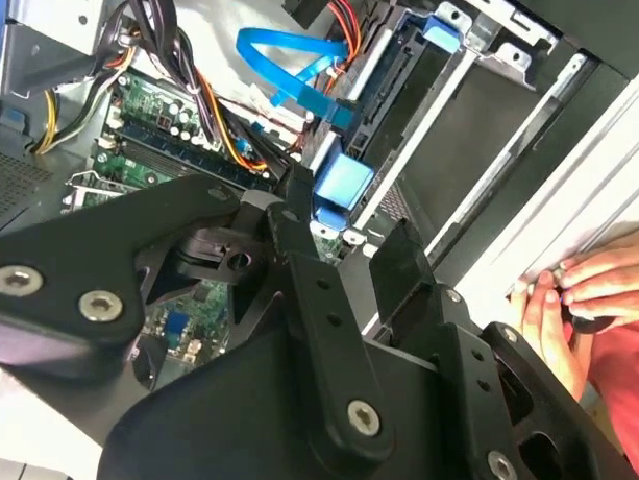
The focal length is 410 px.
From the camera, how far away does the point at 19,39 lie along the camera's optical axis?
0.187 metres

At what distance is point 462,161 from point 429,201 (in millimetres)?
39

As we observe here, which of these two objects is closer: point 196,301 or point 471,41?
point 471,41

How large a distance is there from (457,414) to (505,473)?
12 mm

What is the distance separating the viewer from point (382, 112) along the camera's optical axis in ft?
0.682

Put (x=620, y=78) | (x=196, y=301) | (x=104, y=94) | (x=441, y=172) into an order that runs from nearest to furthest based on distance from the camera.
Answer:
(x=620, y=78) < (x=441, y=172) < (x=104, y=94) < (x=196, y=301)

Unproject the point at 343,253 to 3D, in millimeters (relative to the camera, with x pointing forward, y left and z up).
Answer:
(405, -24, -13)

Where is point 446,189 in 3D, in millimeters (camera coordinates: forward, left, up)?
(286, -88, 35)

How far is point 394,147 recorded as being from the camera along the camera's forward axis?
218mm

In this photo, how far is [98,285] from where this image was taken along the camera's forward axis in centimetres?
6.9

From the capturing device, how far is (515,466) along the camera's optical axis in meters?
0.070

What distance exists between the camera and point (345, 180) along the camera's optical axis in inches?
8.75

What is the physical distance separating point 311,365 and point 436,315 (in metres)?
0.055

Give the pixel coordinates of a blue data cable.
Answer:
[287, 78]

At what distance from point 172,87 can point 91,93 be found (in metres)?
0.063

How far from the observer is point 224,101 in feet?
0.982

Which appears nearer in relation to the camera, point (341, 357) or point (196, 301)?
point (341, 357)

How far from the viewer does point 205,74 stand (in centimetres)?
34.0
